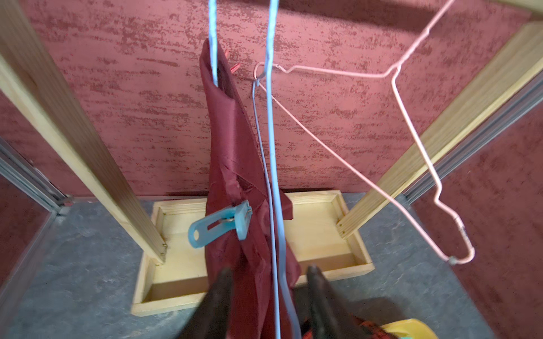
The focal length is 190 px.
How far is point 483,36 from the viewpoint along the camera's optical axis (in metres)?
0.355

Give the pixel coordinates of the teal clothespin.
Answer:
(221,225)

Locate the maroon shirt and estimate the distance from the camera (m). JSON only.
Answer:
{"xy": [234, 165], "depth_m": 0.129}

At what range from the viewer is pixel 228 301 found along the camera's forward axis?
8.7 centimetres

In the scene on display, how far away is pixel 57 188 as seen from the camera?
0.528 meters

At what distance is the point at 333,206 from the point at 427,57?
443 mm

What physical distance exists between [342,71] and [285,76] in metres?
0.113

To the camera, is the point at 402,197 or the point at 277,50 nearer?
the point at 277,50

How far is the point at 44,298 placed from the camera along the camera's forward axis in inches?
15.67

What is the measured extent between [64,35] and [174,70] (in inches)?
5.95

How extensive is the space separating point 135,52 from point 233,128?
1.015ft

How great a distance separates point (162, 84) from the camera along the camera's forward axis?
1.157 feet

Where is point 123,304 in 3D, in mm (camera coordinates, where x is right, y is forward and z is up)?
(-318, 413, -277)

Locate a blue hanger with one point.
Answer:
[272, 131]

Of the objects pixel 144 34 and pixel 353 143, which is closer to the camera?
pixel 144 34

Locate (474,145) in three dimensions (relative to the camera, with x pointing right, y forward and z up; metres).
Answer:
(0.618, 0.572, 0.063)

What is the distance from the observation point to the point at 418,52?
36.2cm

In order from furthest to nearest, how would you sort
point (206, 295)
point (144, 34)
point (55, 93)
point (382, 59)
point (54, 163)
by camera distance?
point (54, 163) → point (382, 59) → point (144, 34) → point (55, 93) → point (206, 295)

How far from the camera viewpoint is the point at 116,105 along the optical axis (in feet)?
1.227

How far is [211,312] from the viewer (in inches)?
2.66
